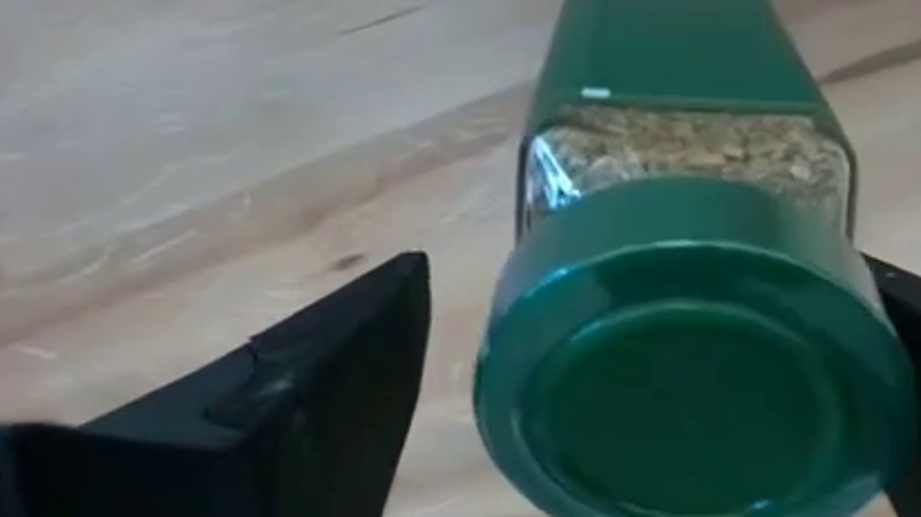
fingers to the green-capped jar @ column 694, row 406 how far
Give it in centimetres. 4 centimetres.
